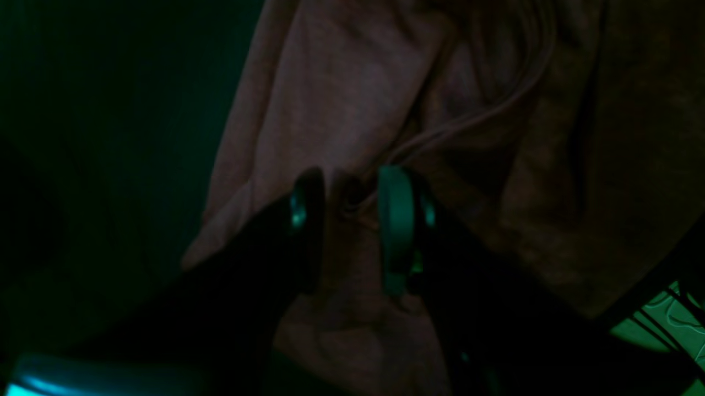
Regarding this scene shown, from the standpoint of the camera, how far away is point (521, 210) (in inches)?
5.22

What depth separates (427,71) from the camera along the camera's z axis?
0.11m

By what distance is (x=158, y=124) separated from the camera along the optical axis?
0.17m

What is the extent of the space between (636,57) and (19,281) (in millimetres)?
449

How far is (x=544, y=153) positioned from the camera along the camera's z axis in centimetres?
12.2

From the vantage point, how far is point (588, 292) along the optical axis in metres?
0.14

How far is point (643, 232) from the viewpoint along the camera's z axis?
0.12 meters

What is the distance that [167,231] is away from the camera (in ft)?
0.64

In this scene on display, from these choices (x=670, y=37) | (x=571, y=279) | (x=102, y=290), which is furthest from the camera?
(x=102, y=290)

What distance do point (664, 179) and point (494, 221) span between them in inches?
2.56

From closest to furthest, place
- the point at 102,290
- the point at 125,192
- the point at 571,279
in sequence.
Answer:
the point at 571,279 → the point at 125,192 → the point at 102,290

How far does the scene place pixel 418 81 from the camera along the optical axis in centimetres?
11.3

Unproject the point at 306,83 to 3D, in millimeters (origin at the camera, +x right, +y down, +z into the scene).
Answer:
(-20, -47, 121)

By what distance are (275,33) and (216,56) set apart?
0.112 ft

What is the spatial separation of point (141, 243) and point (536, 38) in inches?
9.90

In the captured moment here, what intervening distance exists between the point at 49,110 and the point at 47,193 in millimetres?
67

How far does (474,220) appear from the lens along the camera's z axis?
134 mm

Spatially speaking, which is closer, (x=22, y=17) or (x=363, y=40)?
(x=363, y=40)

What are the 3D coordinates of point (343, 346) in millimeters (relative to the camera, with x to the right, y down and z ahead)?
(-7, 79, 161)

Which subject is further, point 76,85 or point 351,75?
point 76,85

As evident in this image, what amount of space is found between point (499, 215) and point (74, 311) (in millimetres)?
350

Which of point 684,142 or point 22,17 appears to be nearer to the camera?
point 684,142

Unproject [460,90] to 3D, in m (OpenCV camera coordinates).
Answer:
(0.039, -0.042, 0.112)
